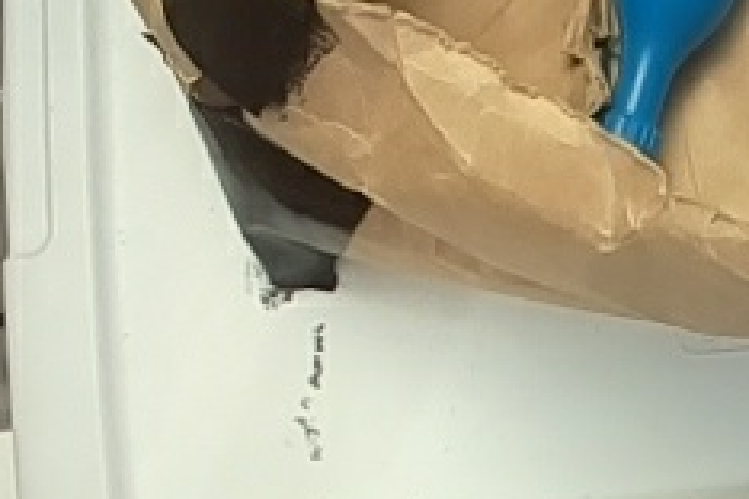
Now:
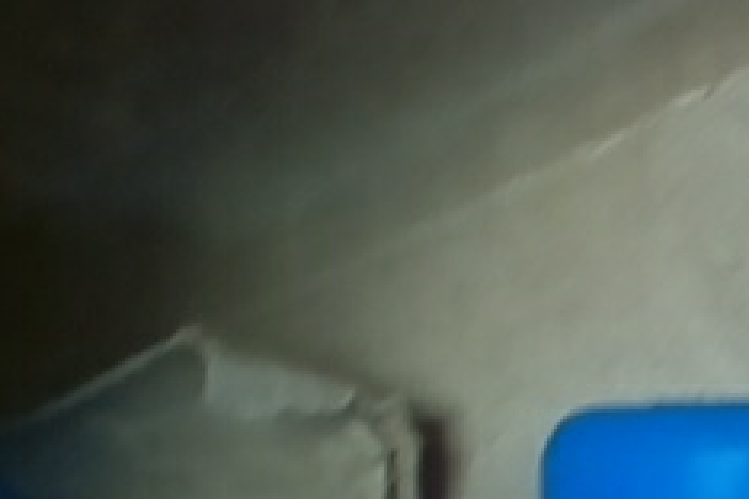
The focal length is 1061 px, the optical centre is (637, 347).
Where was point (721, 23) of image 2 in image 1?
out of view
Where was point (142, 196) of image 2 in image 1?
out of view
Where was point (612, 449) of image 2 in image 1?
out of view
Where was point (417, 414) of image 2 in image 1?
out of view
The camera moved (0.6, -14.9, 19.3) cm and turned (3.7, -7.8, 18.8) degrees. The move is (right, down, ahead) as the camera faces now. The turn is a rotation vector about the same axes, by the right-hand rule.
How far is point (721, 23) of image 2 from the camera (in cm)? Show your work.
Match in image 1: out of view, so can't triangulate
Depth ≈ 10.6 cm
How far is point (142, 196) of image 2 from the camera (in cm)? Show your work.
Match in image 1: out of view, so can't triangulate
Depth ≈ 11.2 cm
